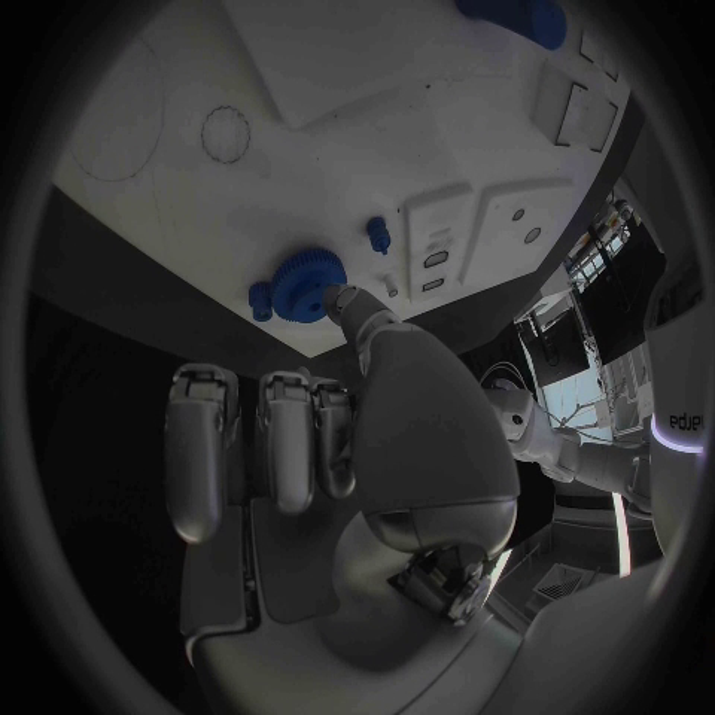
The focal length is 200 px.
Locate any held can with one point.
No held can in view
Estimate the distance between the camera and the point at 452,216. Give it in cm. Round it.
About 12 cm
